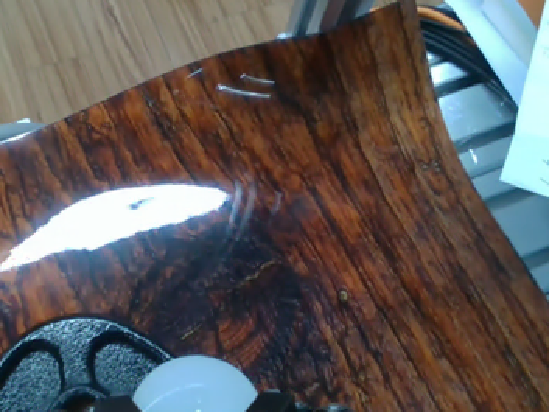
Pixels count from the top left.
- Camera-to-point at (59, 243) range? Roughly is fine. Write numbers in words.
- Thirty-eight centimetres
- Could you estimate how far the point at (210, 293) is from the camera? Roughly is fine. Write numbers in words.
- Thirty-nine centimetres
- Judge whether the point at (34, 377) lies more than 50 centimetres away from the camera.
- No
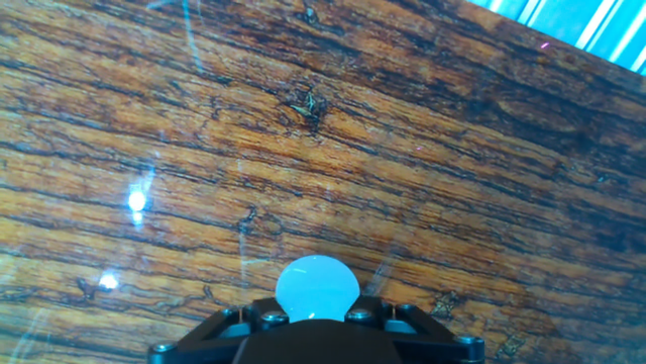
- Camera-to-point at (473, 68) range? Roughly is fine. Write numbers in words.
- Twenty-four centimetres
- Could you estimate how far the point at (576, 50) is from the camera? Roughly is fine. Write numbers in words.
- Twenty-five centimetres
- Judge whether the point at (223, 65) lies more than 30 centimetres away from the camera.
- No
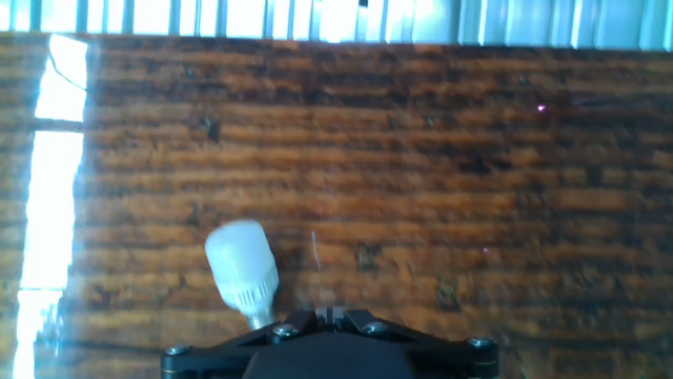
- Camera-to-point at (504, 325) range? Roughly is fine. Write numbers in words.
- Forty-one centimetres
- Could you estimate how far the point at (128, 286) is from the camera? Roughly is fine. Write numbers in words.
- Thirty-nine centimetres
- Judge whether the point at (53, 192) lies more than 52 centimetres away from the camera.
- No
